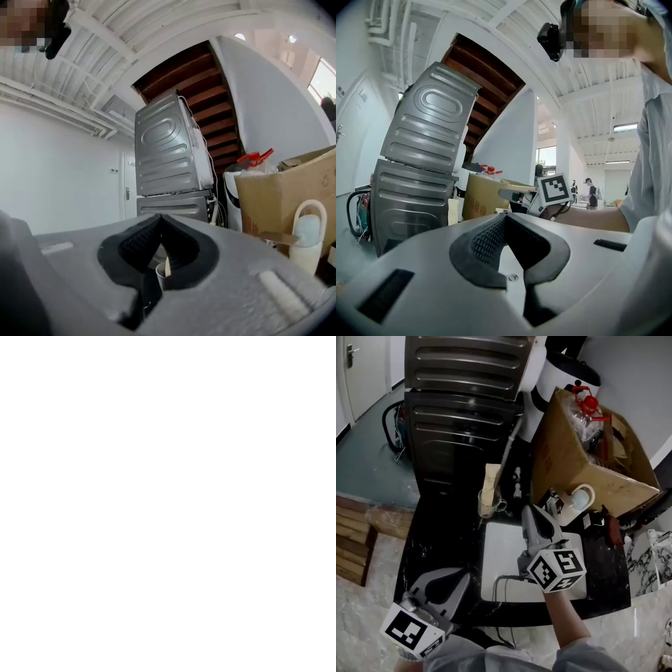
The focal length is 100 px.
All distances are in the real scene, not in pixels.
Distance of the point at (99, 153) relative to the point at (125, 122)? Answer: About 90 centimetres
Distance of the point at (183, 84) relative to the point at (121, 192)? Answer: About 245 centimetres
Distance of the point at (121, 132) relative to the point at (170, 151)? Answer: About 230 centimetres
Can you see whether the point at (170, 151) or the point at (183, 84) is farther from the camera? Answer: The point at (183, 84)
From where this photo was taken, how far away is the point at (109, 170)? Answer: About 202 centimetres
